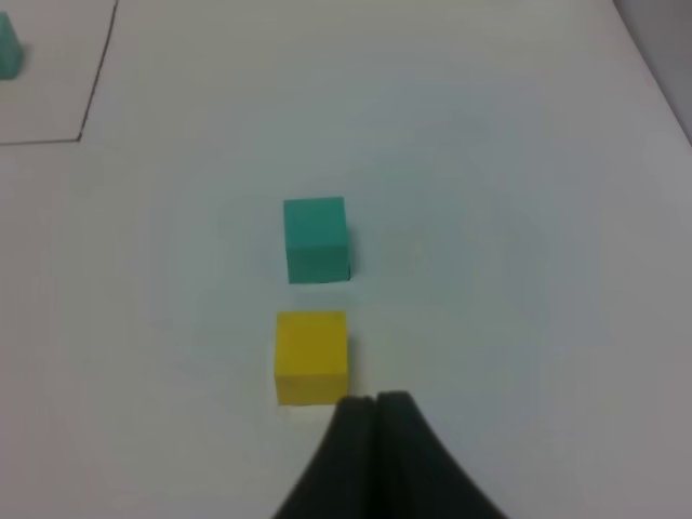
Operator: please estimate depth for the surface at <265, 238>
Robot: Approximately 466 millimeters
Operator: Estimate the camera's range to the surface at <478, 424>.
Robot: Approximately 383 millimeters
Operator: Depth check: is the surface at <76, 217> in front of the surface at <256, 60> from the camera's point of view? (yes/no)
Robot: Yes
